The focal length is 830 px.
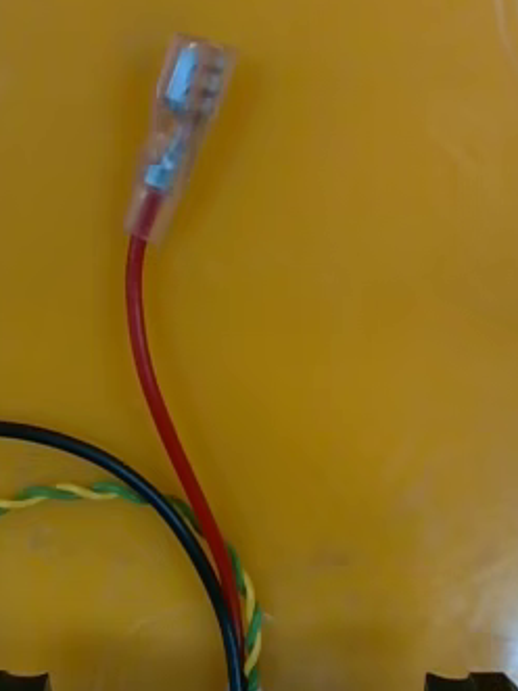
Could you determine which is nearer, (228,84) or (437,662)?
(228,84)

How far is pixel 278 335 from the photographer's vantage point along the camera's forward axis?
10.3 cm

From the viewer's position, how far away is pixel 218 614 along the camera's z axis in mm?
112

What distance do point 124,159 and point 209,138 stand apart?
1.0 cm

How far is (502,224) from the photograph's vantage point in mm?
101

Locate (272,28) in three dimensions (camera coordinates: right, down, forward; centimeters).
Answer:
(0.2, -3.6, 9.2)

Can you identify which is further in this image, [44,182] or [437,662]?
[437,662]

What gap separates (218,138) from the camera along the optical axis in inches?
3.75

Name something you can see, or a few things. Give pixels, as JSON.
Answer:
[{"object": "cables", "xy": [140, 343]}]

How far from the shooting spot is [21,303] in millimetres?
100

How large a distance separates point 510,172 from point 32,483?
71 millimetres

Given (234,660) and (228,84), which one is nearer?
(228,84)

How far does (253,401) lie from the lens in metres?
0.10

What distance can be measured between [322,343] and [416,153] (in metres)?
0.03

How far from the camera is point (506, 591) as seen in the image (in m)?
0.12

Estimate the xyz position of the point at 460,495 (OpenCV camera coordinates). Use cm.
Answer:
(2.7, 2.0, 11.1)

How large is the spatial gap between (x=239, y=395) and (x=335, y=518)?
2.2 centimetres

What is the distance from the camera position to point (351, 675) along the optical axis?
0.12 m
